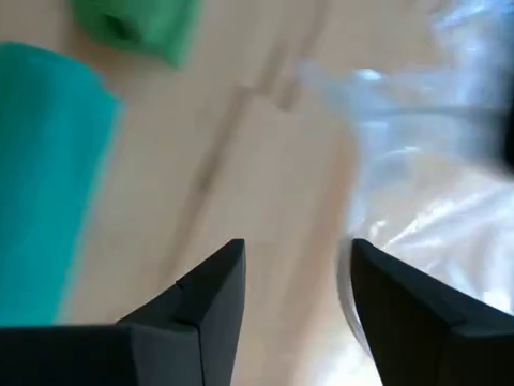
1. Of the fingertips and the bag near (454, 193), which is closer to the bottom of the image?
The fingertips are nearer the bottom of the image than the bag near (454, 193).
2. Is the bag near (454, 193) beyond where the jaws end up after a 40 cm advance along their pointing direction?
no
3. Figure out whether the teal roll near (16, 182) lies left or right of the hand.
Left, as far as I can tell.
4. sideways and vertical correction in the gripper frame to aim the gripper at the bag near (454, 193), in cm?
You'd move 18.0 cm right and 6.7 cm down.
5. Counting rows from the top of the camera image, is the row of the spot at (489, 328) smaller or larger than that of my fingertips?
The row number is larger for the spot at (489, 328).
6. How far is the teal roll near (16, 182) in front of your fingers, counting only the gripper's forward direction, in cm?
Still 2.2 cm.
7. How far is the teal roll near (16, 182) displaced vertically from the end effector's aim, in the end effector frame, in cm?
Approximately 1.6 cm up.
